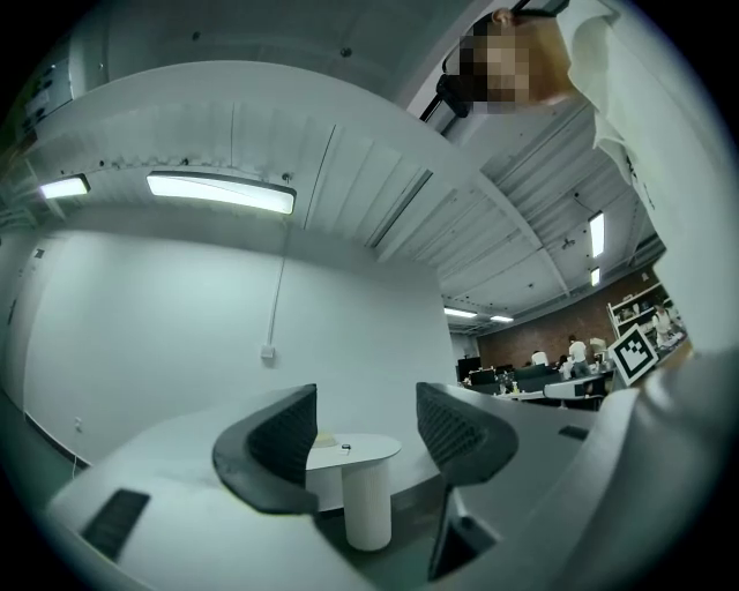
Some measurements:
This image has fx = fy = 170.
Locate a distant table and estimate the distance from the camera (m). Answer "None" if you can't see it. [352, 453], 0.7 meters
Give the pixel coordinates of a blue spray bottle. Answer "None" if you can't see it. None
